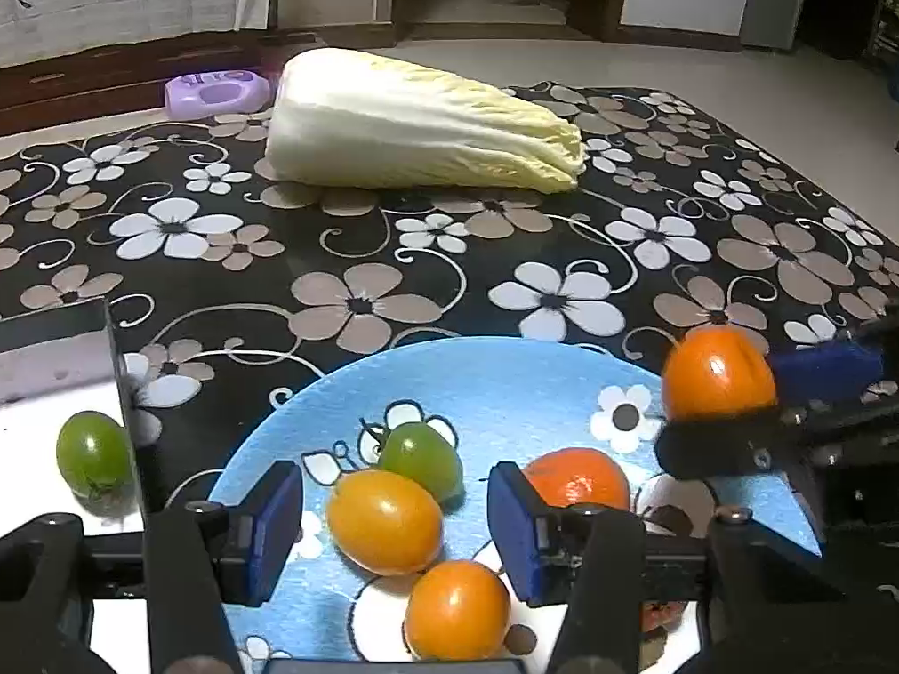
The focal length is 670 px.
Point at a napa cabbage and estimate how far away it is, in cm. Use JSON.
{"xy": [416, 121], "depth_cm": 37.4}
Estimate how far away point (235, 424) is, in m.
0.261
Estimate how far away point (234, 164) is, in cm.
43.5
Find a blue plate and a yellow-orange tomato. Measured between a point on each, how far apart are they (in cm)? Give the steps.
Blue plate: pixel (299, 414), depth ≈ 22.6 cm
Yellow-orange tomato: pixel (383, 521), depth ≈ 19.5 cm
Offset across the image ≈ 4.1 cm
Depth offset = 22.6 - 19.5 = 3.1 cm
Straight-line distance = √(offset across the image² + depth offset²) = √(4.1² + 3.1²) = 5.1 cm
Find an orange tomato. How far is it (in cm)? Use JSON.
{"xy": [456, 610], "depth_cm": 17.1}
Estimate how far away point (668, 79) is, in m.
2.203
